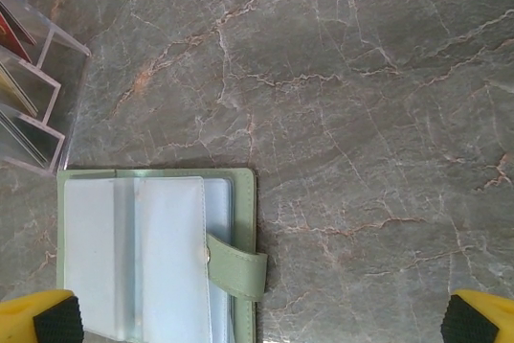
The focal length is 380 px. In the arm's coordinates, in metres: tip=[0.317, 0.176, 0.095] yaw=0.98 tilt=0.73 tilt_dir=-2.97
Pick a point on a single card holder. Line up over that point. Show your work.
Single card holder: pixel (161, 265)
Going straight down, the gripper lands at: (357, 255)
Error right in the image ~ -0.103 m
Error up in the image ~ -0.013 m
Image right, in the arm's axes = (cos(yaw), sin(yaw)) = (cos(0.98), sin(0.98)) = (0.557, 0.830)
Image up, in the arm's axes = (-sin(yaw), cos(yaw)) = (-0.830, 0.557)
Move = error right * image right + error up * image up = -0.103 * (0.557, 0.830) + (-0.013) * (-0.830, 0.557) = (-0.047, -0.093) m
New position = tip + move = (0.317, 0.176) + (-0.047, -0.093) = (0.270, 0.083) m
Length of the move = sqrt((-0.047)**2 + (-0.093)**2) = 0.104 m
Lined up to begin with (within 0.02 m)? 0.104 >= 0.02, so no
